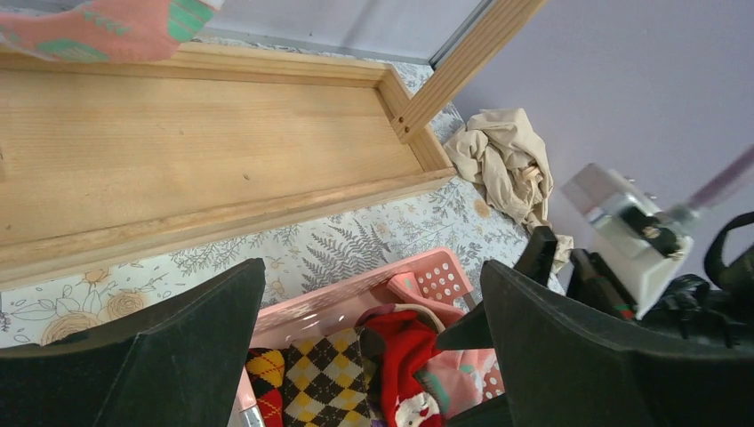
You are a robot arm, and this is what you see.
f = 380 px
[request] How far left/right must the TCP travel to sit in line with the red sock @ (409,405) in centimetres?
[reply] right 3.2 centimetres
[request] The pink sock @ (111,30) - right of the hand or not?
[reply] no
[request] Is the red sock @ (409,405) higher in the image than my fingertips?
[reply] no
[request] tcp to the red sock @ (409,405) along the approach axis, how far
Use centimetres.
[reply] 1.9 centimetres
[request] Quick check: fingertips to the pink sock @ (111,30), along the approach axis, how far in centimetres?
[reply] 22.7 centimetres
